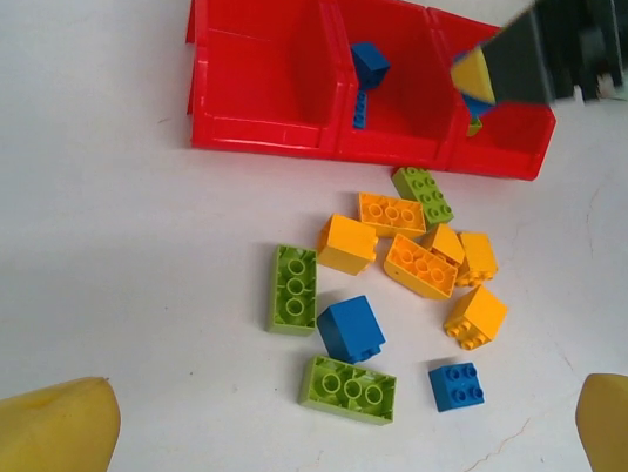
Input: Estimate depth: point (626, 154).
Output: 63.8cm
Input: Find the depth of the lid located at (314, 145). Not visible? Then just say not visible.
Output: not visible
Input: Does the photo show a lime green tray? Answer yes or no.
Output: no
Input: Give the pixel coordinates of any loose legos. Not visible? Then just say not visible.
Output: (418, 267)
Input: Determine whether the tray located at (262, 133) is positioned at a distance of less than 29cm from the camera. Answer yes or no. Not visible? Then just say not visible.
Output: no
